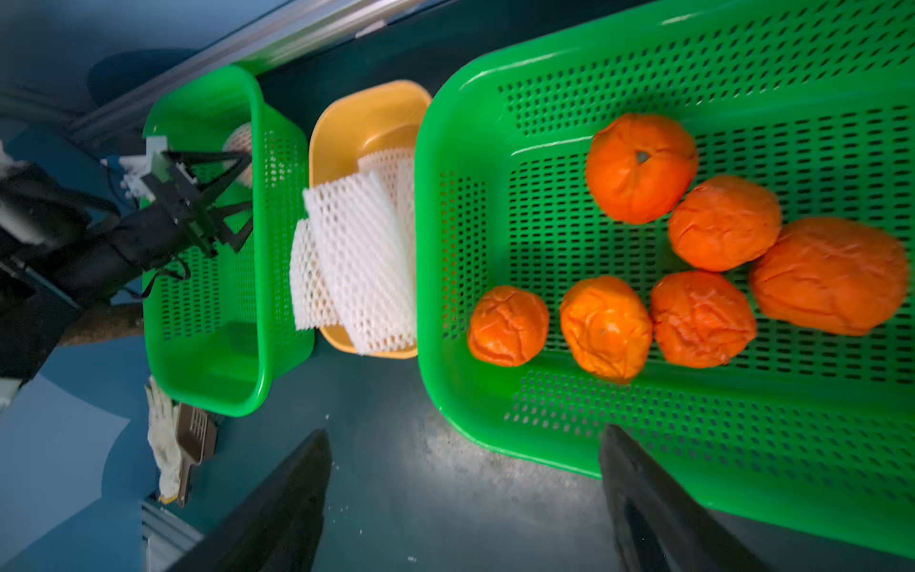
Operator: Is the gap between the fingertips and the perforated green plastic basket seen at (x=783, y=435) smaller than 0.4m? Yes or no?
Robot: Yes
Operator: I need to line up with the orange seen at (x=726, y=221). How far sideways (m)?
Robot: The lateral move that lines the hand up with the orange seen at (x=726, y=221) is 0.161m right.
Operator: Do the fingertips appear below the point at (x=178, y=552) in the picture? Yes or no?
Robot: No.
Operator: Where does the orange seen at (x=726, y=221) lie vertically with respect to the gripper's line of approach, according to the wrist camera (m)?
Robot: Looking through the wrist camera, the vertical separation between the gripper's forward line and the orange seen at (x=726, y=221) is 0.025m up.
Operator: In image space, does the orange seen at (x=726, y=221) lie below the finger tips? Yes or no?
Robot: No.
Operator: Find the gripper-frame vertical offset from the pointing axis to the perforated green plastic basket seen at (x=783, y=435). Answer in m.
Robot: In the end effector's frame, the vertical correction needed to align with the perforated green plastic basket seen at (x=783, y=435) is 0.089m down.
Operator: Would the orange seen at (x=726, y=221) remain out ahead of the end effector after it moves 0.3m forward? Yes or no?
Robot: No
